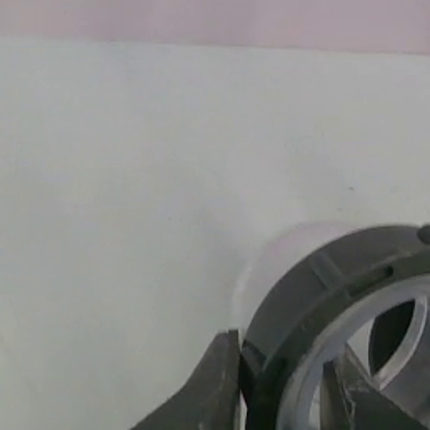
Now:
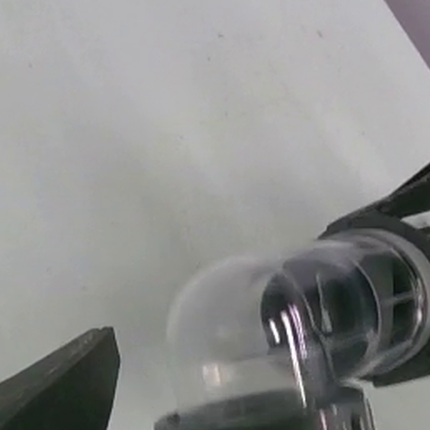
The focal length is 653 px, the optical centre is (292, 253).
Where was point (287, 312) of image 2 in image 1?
moved
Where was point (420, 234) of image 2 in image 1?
moved
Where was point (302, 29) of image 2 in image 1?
out of view
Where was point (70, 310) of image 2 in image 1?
out of view
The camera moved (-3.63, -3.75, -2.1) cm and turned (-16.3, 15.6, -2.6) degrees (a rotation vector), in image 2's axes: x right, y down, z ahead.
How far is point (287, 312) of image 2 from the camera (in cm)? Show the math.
Same point in image 1: it moved, so can't triangulate
Depth ≈ 19.3 cm
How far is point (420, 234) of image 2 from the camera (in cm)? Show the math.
Same point in image 1: it moved, so can't triangulate
Depth ≈ 26.2 cm
